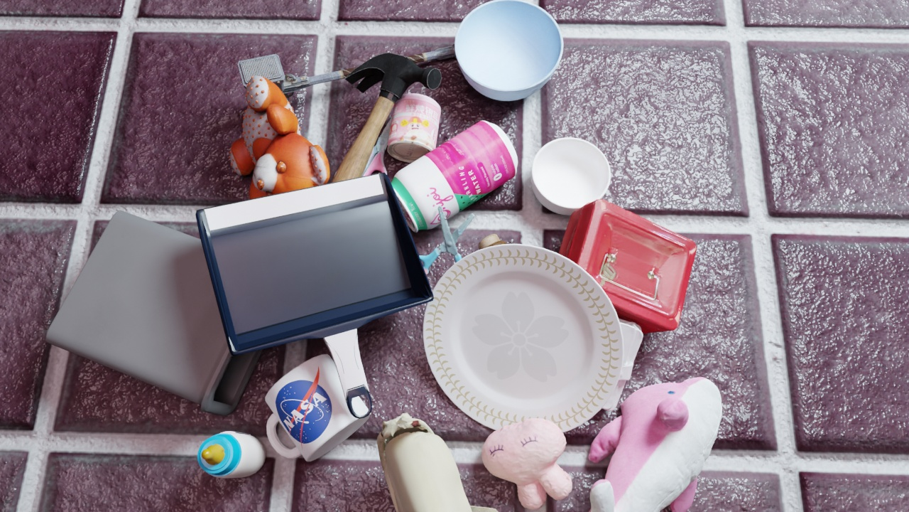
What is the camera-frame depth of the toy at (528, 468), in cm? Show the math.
Edges: (527, 418), (527, 509)
Actual size across the view ≈ 10.7 cm
Apparent size = 509 - 418 = 91 px
Focal length ≈ 650 px
Distance from the camera = focal length * actual size / apparent size = 650 * 10.7 / 91 = 76.4 cm
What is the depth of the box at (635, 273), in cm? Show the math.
Edges: (563, 237), (685, 294)
Actual size across the view ≈ 16.8 cm
Apparent size = sqrt((685 - 563)^2 + (294 - 237)^2) = 135 px
Distance from the camera = focal length * actual size / apparent size = 650 * 16.8 / 135 = 80.9 cm
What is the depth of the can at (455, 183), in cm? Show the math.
Edges: (403, 208), (511, 142)
Actual size across the view ≈ 16.9 cm
Apparent size = sqrt((511 - 403)^2 + (208 - 142)^2) = 127 px
Distance from the camera = focal length * actual size / apparent size = 650 * 16.9 / 127 = 86.5 cm
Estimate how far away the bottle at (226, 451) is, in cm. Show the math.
Edges: (196, 454), (265, 454)
Actual size across the view ≈ 7.8 cm
Apparent size = 265 - 196 = 69 px
Distance from the camera = focal length * actual size / apparent size = 650 * 7.8 / 69 = 73.5 cm
